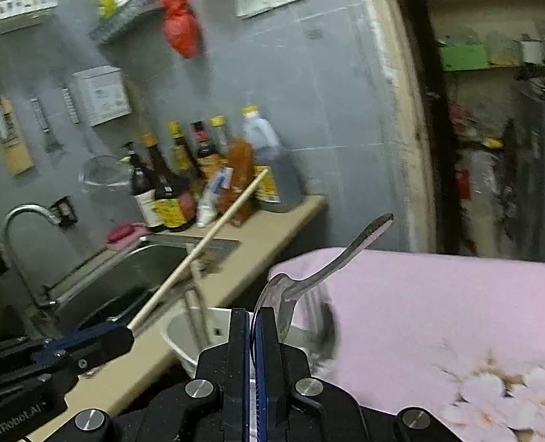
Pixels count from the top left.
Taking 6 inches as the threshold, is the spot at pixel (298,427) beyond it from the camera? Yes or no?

no

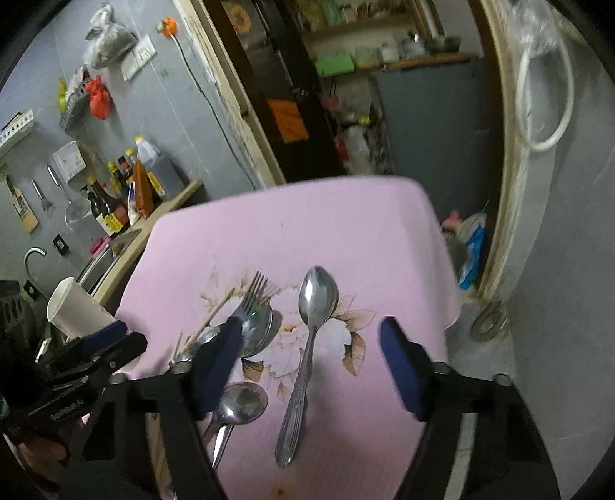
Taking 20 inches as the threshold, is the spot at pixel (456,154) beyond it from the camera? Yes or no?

yes

